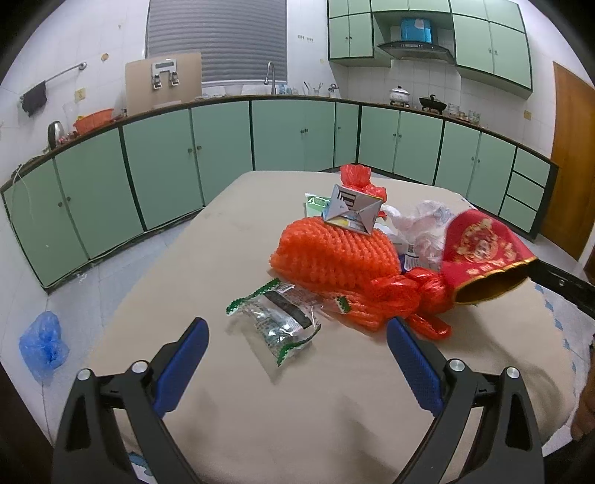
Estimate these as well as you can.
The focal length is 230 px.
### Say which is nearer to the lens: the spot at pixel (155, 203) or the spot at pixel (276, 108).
The spot at pixel (155, 203).

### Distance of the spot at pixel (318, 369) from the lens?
152 mm.

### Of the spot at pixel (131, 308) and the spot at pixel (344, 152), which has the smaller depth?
The spot at pixel (131, 308).

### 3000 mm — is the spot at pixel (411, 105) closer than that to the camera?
Yes.

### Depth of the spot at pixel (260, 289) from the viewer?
201 mm.

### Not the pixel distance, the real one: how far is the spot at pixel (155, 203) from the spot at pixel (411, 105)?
2649 mm.

